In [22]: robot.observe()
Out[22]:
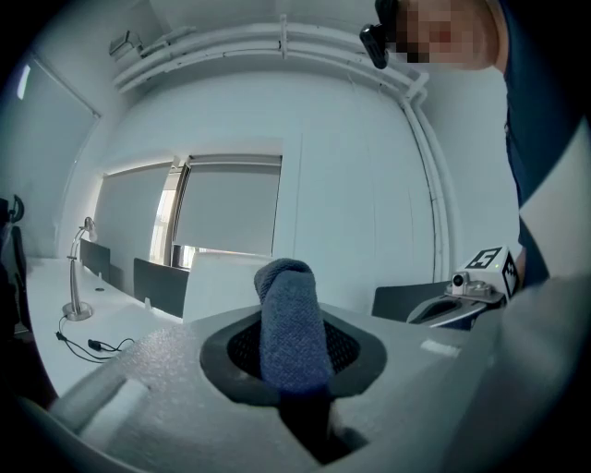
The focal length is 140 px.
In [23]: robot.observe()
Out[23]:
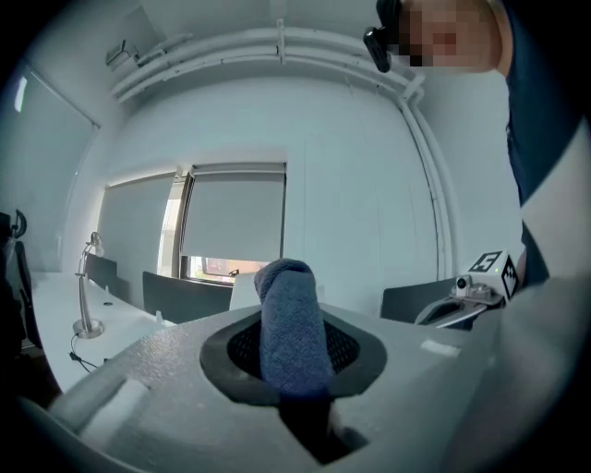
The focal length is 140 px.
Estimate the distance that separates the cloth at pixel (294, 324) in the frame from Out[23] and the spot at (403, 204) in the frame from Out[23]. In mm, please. about 993 millimeters
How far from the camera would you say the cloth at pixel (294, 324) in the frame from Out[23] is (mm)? about 61 millimeters
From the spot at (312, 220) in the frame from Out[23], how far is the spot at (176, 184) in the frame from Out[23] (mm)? about 1108 millimeters
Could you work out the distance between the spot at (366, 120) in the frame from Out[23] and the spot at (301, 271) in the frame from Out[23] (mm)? about 1291 millimeters
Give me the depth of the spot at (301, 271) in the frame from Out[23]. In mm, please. about 89 millimeters
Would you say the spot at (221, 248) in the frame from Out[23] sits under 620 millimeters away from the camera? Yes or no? no
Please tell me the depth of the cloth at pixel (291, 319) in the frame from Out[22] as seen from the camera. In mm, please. about 62 millimeters
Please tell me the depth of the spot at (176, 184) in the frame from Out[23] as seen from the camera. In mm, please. about 889 millimeters
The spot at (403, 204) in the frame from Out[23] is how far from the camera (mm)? about 742 millimeters
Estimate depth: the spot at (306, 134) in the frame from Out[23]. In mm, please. about 767 millimeters
